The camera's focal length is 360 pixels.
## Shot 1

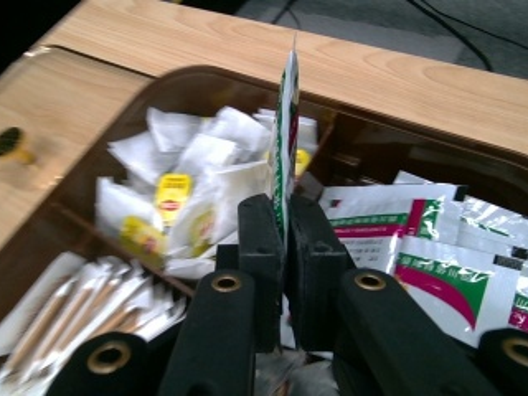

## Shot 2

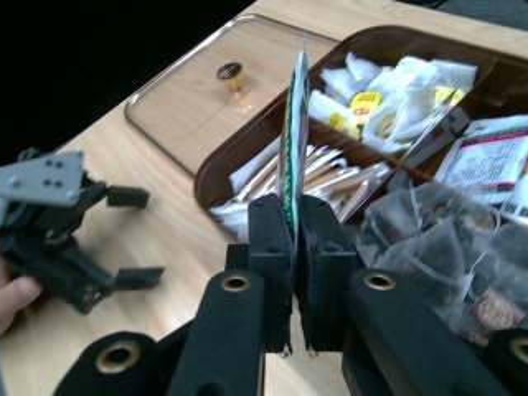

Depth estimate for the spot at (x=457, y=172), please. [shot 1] 18.9 centimeters
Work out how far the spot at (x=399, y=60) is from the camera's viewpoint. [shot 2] 34.9 centimeters
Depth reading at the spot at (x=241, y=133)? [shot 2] 31.3 centimeters
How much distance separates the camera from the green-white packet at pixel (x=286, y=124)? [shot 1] 9.5 centimeters
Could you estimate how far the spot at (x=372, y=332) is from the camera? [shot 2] 6.1 centimeters
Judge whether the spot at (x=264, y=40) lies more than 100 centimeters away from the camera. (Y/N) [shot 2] N
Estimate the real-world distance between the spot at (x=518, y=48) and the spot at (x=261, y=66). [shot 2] 27.8 centimeters
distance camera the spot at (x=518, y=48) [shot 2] 36.3 centimeters
